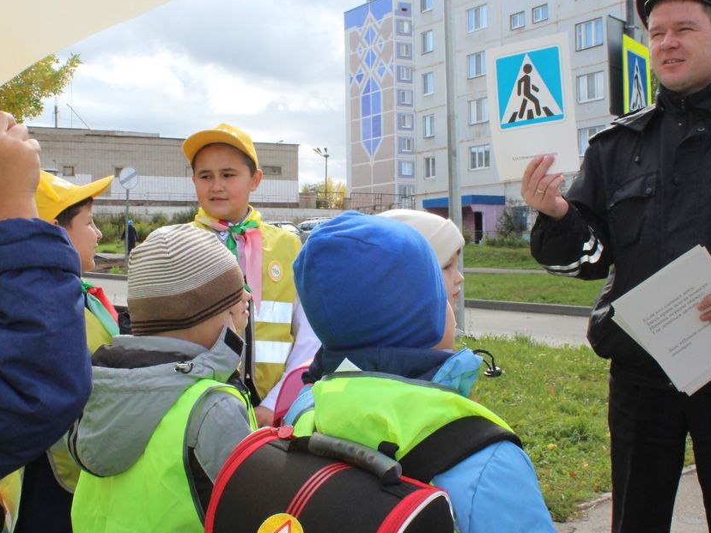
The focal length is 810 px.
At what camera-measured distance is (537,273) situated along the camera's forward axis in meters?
25.5

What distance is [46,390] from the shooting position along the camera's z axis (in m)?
1.25

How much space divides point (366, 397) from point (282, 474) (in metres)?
0.21

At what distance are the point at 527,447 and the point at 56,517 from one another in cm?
343

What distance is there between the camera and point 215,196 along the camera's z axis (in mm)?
3196

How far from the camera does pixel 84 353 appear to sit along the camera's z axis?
132 cm

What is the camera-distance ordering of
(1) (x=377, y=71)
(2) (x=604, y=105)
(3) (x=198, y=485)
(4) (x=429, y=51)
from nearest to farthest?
(3) (x=198, y=485), (2) (x=604, y=105), (4) (x=429, y=51), (1) (x=377, y=71)

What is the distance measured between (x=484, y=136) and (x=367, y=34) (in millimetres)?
26965

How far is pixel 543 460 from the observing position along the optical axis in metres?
5.02

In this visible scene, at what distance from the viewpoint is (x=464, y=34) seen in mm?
45877

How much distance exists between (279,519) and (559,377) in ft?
21.0

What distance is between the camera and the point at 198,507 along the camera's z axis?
74.0 inches

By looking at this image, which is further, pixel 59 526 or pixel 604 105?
pixel 604 105

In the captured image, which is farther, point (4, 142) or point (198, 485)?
point (198, 485)

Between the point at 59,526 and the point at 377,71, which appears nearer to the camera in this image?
the point at 59,526

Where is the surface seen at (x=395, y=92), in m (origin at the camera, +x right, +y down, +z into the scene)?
(3.27, -14.33, 66.01)

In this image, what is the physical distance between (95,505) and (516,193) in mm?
44408

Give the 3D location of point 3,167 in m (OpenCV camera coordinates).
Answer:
(-0.59, -0.17, 1.33)

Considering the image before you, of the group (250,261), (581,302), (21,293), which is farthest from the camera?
(581,302)

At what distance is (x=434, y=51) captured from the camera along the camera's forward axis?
160 feet

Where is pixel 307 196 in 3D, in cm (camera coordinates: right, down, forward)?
(-406, -592, 6830)

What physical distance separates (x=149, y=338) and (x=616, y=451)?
157 cm

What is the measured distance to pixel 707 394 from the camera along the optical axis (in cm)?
246
